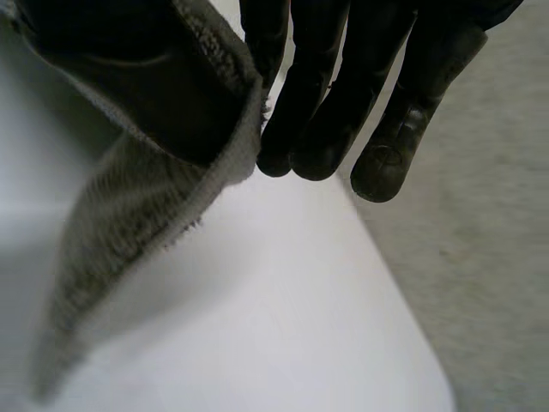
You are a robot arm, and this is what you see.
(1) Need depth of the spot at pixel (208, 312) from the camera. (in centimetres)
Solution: 26.3 centimetres
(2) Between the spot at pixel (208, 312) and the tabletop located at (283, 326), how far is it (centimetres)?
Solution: 9.1 centimetres
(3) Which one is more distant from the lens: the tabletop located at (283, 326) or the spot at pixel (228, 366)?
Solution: the tabletop located at (283, 326)
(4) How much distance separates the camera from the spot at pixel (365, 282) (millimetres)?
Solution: 540 millimetres
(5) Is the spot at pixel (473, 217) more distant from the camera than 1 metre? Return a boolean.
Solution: false
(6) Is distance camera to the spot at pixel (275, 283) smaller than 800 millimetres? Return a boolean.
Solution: true
